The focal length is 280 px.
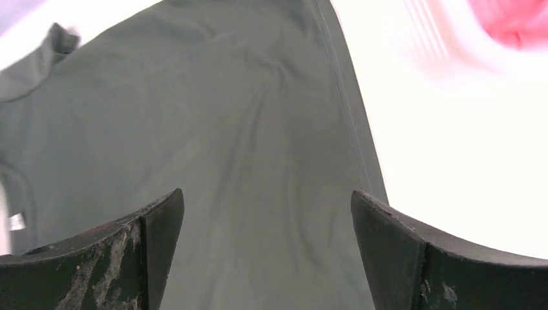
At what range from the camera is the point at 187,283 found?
329 millimetres

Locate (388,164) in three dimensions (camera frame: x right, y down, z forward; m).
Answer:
(0.105, 0.007, 0.256)

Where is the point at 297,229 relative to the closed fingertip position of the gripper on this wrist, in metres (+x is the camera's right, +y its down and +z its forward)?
(0.028, 0.053, 0.135)

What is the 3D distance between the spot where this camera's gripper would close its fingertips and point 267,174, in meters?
0.15

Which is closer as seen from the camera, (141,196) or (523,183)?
(523,183)

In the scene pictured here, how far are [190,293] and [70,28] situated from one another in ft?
1.39

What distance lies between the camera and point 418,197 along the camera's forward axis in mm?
246

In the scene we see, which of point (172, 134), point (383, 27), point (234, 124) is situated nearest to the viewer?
point (383, 27)

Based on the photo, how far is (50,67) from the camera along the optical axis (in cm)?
43.2

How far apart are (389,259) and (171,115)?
31.0 centimetres

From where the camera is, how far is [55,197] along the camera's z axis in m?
0.42

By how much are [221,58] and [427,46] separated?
212mm

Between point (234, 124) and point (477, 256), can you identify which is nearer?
point (477, 256)

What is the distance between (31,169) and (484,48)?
0.61 metres

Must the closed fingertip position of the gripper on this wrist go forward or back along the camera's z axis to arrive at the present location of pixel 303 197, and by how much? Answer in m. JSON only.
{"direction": "forward", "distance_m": 0.134}

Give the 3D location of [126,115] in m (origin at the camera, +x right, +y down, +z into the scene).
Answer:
(-0.198, -0.055, 0.372)

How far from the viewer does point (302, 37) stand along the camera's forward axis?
28.9cm

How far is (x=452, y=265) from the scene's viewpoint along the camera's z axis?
0.07m

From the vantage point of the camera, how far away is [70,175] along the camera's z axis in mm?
407

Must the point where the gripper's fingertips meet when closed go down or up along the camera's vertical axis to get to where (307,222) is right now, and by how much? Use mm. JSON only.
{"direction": "down", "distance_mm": 45}

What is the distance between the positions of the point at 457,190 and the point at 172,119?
311 mm

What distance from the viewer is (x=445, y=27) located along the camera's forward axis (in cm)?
24.2

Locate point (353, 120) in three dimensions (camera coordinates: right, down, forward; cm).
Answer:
(7.6, -3.5, 26.9)

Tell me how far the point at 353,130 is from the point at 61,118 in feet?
1.41

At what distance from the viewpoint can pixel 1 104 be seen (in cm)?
47.5

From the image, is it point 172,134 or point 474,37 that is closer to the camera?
point 474,37

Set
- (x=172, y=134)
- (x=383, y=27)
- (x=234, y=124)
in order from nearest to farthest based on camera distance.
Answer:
(x=383, y=27) → (x=234, y=124) → (x=172, y=134)
